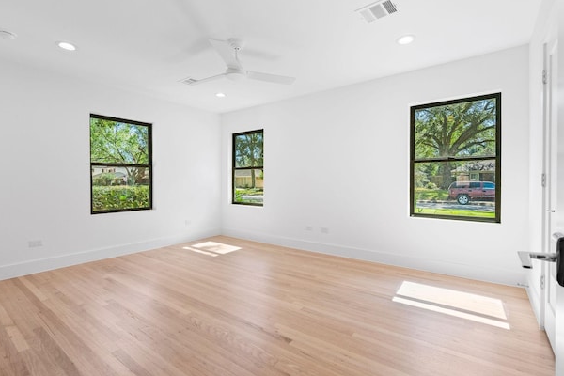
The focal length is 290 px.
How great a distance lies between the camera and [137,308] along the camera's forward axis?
2.73 metres

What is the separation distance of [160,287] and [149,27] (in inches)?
107

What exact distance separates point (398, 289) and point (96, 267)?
396cm

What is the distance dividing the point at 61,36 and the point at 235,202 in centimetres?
403

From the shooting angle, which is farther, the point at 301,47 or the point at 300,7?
the point at 301,47

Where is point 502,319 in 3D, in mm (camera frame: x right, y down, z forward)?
(1919, 1142, 2542)

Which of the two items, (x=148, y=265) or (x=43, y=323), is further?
(x=148, y=265)

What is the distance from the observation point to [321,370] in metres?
1.86

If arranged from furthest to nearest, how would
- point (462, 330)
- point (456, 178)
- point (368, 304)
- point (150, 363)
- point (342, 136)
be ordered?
1. point (342, 136)
2. point (456, 178)
3. point (368, 304)
4. point (462, 330)
5. point (150, 363)

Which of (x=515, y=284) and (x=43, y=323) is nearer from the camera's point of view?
(x=43, y=323)

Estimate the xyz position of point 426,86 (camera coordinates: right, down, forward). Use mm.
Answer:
(1902, -1332, 3841)

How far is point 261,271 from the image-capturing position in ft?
12.7

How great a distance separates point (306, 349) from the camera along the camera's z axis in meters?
2.09

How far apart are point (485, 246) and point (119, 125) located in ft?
18.3

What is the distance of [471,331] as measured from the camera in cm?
234

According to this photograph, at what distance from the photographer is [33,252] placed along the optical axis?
149 inches

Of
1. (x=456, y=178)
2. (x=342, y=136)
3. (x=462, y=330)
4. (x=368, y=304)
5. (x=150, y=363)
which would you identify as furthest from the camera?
(x=342, y=136)

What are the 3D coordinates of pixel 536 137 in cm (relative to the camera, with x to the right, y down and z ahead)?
(239, -47, 274)

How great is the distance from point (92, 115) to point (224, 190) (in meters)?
2.80

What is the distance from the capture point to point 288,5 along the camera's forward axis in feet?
8.18

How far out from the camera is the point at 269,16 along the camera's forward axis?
104 inches

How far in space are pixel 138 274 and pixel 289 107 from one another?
359 cm

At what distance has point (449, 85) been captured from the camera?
12.1 feet
